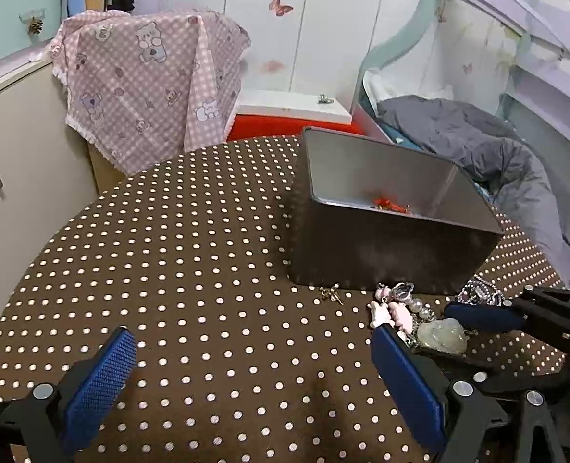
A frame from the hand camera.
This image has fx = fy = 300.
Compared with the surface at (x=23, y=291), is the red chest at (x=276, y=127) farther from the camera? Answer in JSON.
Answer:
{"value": true}
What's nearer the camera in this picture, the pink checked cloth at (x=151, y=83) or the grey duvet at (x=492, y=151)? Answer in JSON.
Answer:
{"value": "pink checked cloth"}
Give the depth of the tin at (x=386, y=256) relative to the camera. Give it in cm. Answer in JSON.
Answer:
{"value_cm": 17.5}
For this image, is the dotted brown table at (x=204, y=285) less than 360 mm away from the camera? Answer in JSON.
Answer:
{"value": true}
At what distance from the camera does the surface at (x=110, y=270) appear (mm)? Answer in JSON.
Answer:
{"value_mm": 172}
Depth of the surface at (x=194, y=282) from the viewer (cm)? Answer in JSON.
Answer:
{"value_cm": 17.9}
